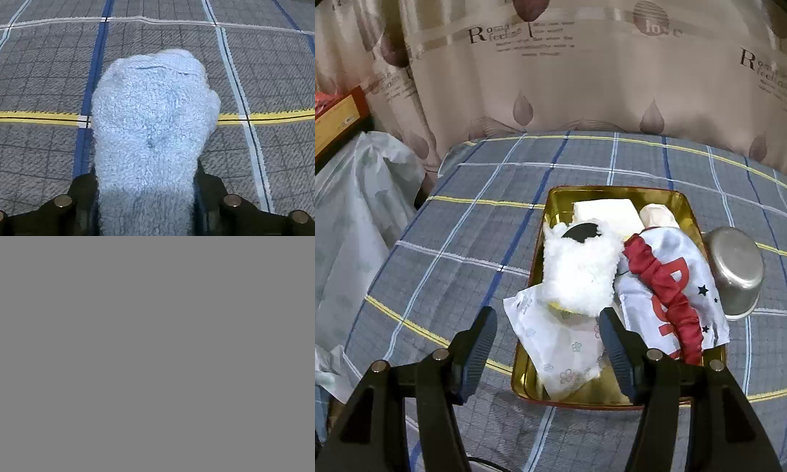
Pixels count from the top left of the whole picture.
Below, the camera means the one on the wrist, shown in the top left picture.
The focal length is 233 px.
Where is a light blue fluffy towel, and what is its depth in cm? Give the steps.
Location: (153, 128)
Edge pixels: (94, 152), (196, 165)
Span in the image = √((196 - 94)² + (165 - 152)²) = 103 px
Real span ≈ 4.4 cm
Distance from the camera = focal length · real span / span in the image = 233 · 4.4 / 103 = 10.0 cm
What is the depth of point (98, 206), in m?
0.08
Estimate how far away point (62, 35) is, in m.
0.19
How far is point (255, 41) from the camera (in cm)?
19.4
